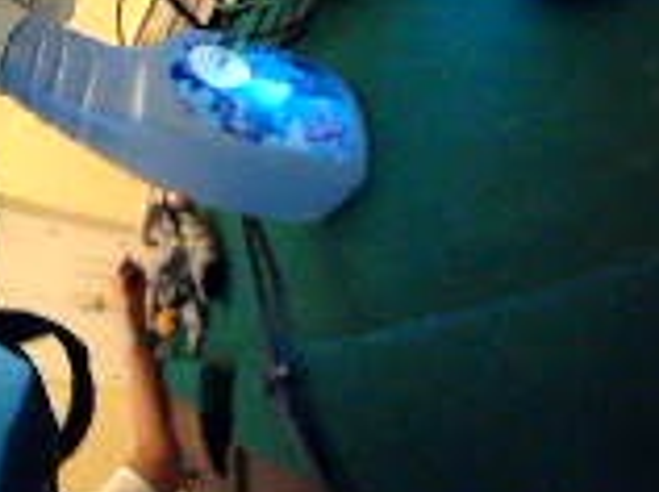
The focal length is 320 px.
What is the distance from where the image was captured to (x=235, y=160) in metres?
0.125

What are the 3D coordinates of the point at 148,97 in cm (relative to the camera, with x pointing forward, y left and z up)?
(10.0, 7.0, 5.3)

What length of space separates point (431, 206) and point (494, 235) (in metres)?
0.032

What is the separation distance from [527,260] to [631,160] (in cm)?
4.4

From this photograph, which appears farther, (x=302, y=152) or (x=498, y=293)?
(x=302, y=152)

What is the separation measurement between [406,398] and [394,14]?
0.198 meters

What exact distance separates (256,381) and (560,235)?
0.153 m

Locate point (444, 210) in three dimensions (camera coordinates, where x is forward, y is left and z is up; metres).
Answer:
(0.120, -0.045, 0.013)

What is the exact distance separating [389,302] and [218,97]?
11.3 cm

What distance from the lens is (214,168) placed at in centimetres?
12.7

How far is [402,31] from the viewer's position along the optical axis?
5.88 inches

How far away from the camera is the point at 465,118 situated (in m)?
0.113

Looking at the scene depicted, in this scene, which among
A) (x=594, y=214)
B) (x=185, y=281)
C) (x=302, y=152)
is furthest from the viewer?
(x=185, y=281)

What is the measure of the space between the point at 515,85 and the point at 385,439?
4.96 inches

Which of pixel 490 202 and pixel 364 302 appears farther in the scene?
pixel 364 302

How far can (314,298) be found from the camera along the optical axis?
19.3 cm

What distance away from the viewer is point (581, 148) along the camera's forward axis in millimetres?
73

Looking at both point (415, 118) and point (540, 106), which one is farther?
point (415, 118)

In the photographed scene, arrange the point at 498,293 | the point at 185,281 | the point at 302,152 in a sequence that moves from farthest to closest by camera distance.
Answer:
1. the point at 185,281
2. the point at 302,152
3. the point at 498,293

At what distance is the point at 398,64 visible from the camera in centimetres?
15.1

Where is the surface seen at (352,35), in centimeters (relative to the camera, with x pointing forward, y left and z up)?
(19.5, -1.5, 15.1)

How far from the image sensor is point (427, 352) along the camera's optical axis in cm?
7.7

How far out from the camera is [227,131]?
11.7cm
